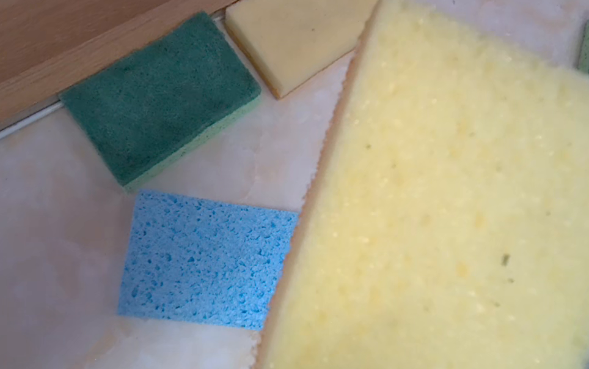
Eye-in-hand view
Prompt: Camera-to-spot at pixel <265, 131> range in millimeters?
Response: ~308 mm.

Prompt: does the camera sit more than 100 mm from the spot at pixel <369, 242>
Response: No.

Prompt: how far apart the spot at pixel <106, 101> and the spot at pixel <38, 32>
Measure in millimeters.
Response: ~68 mm.

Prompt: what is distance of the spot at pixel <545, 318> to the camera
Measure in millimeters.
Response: ~86 mm.

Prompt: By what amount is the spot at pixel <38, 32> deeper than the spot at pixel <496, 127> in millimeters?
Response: ~195 mm.

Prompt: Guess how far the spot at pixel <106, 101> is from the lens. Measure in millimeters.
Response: ~268 mm.

